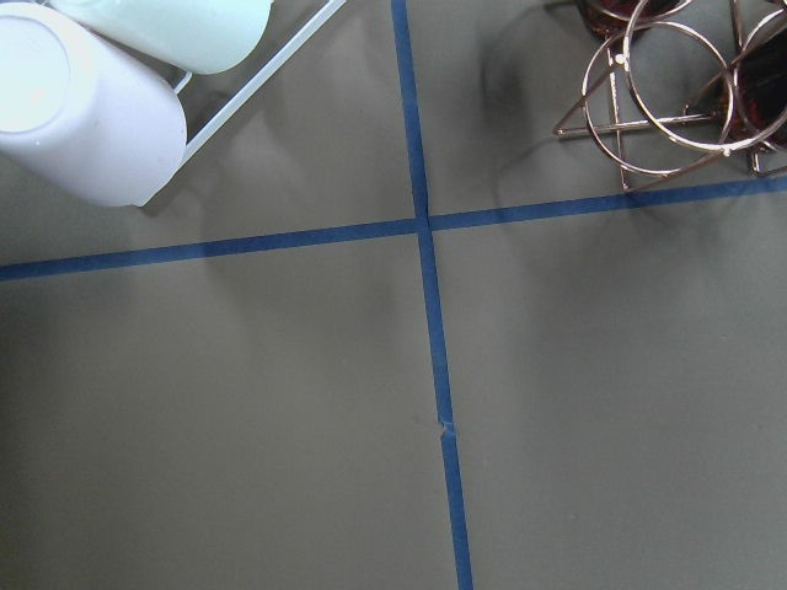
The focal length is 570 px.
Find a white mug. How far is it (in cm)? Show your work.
Position in the image: (91, 119)
Edges: (35, 172), (113, 47)
Apparent size = sqrt((113 - 35)^2 + (172 - 47)^2) = 147 px
Physical size: about 6.2 cm
Distance = focal length * physical size / apparent size = 570 * 6.2 / 147 = 24.0 cm
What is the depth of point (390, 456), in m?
0.379
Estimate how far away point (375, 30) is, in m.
0.375
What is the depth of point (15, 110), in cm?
21.4
